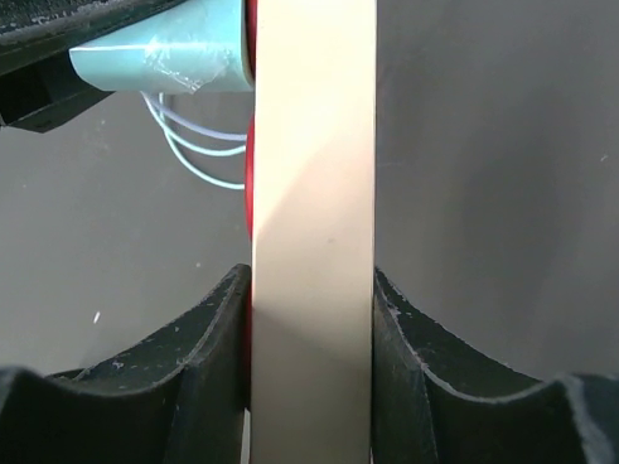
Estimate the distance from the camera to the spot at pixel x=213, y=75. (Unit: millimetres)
123 millimetres
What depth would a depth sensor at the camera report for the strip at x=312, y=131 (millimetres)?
117 millimetres
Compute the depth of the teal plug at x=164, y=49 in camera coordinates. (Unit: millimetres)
119 millimetres
